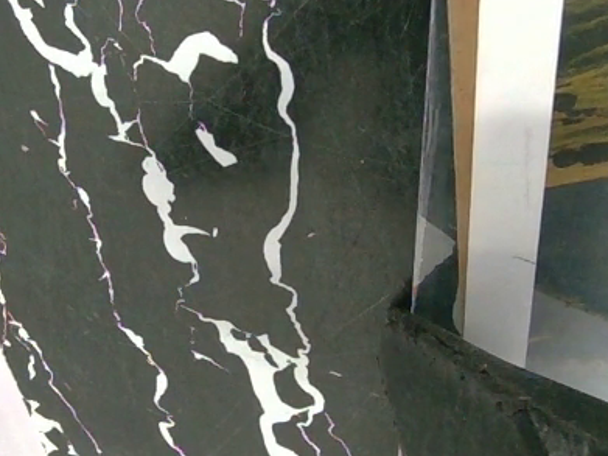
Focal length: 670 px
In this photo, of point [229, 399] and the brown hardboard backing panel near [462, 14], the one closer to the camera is the brown hardboard backing panel near [462, 14].
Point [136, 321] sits 182 mm from the camera.
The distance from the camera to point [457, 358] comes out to 116 mm.
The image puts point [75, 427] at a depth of 216 mm.
